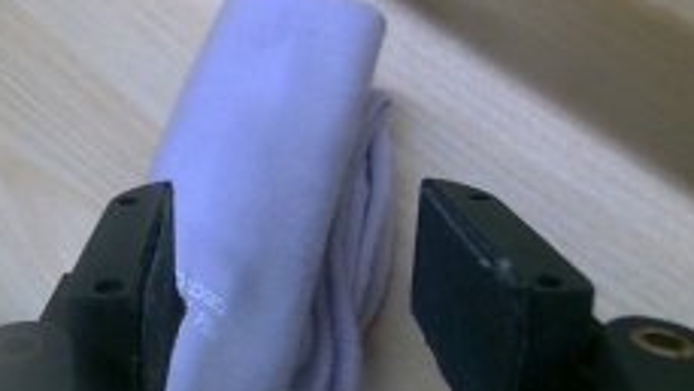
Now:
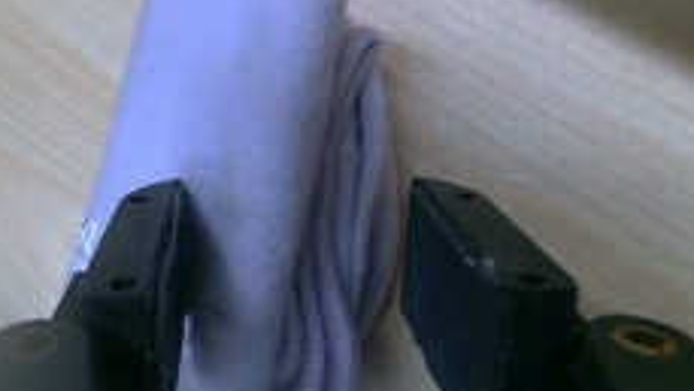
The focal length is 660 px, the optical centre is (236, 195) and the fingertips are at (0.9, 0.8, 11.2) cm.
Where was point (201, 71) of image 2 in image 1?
[252, 105]
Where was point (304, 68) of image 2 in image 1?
[344, 108]
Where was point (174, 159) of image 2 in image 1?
[216, 173]
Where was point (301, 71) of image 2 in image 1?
[341, 110]
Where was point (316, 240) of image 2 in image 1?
[331, 254]
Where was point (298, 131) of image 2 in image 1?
[334, 156]
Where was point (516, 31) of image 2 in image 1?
[493, 107]
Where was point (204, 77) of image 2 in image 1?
[254, 110]
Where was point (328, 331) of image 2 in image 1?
[338, 330]
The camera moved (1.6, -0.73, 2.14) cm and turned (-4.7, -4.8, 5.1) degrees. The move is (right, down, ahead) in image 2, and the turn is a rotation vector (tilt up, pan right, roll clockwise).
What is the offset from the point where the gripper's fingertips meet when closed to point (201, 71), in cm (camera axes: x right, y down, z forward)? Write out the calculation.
In image 1: (252, 105)
Lens distortion: small
Without the rotation = (252, 105) rotated by (4.7, 4.8, -5.1) degrees = (297, 45)
Disparity in x = 297 - 201 = 96 px
Pixels from centre = 297 - 236 = 61 px
Depth = (focal length * move right - pixels from centre * move ahead) / disparity = (660 * 1.6 - 61 * 2.14) / 96 = (1056 - 130.54) / 96 = 925.46 / 96 = 9.6 cm
Right of the camera = (x - centre x) * depth / focal length = (201 - 236) * 9.6 / 660 = -0.5 cm
Down from the camera = (y - centre y) * depth / focal length = (71 - 195) * 9.6 / 660 = -1.8 cm
From the fingertips = (right, down, depth) - fingertips = (-0.5, -1.8, 9.6) - (0.9, 0.8, 11.2) = (-1.4, -2.6, -1.6) cm
Between the fingers? no
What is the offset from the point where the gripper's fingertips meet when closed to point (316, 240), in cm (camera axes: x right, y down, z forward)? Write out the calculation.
In image 1: (331, 254)
Lens distortion: small
Without the rotation = (331, 254) rotated by (4.7, 4.8, -5.1) degrees = (390, 189)
Disparity in x = 390 - 316 = 74 px
Pixels from centre = 390 - 236 = 154 px
Depth = (focal length * move right - pixels from centre * move ahead) / disparity = (660 * 1.6 - 154 * 2.14) / 74 = (1056 - 329.56) / 74 = 726.44 / 74 = 9.8 cm
Right of the camera = (x - centre x) * depth / focal length = (316 - 236) * 9.8 / 660 = 1.2 cm
Down from the camera = (y - centre y) * depth / focal length = (240 - 195) * 9.8 / 660 = 0.7 cm
From the fingertips = (right, down, depth) - fingertips = (1.2, 0.7, 9.8) - (0.9, 0.8, 11.2) = (0.3, -0.1, -1.4) cm
Between the fingers? yes
